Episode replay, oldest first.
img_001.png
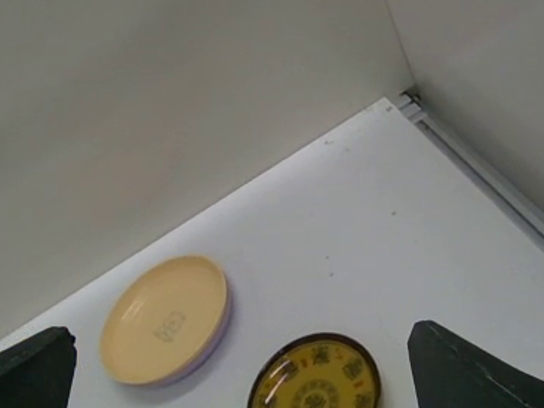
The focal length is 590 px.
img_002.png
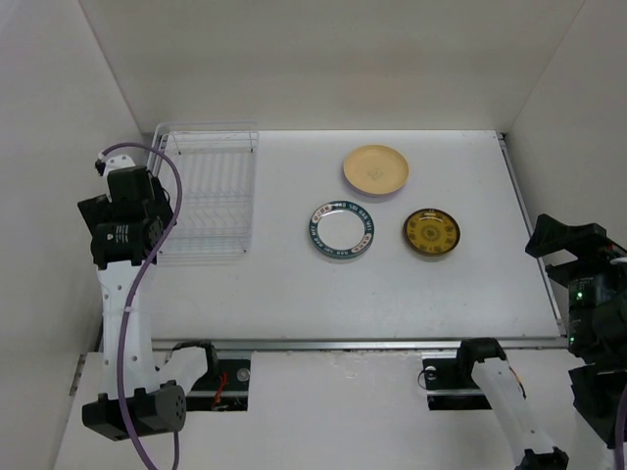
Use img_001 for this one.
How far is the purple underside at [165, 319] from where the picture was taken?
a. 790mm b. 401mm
a
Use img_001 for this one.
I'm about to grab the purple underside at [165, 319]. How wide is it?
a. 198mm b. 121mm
a
